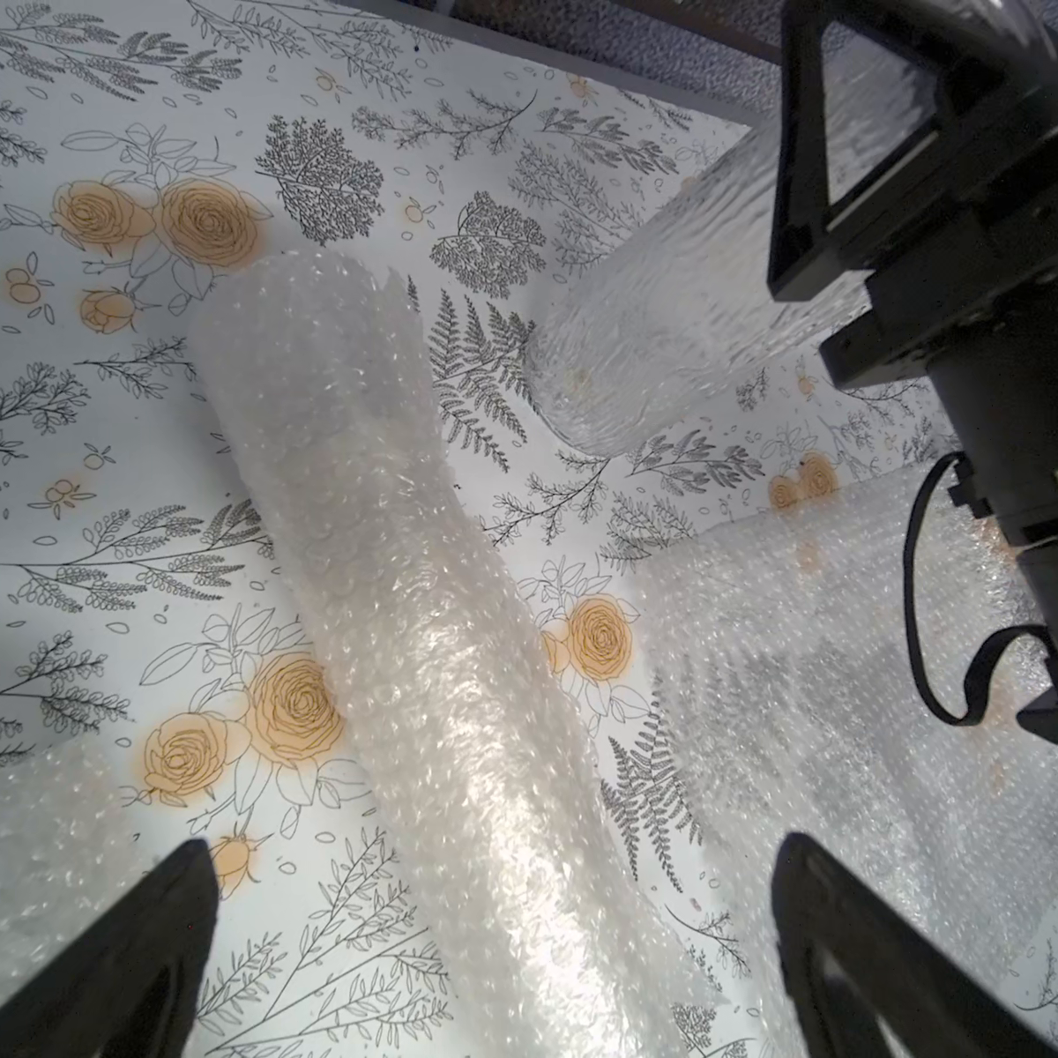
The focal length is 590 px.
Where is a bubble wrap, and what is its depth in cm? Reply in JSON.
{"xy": [569, 967], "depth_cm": 19.1}
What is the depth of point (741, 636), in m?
0.342
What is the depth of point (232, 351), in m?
0.195
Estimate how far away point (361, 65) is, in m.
0.308
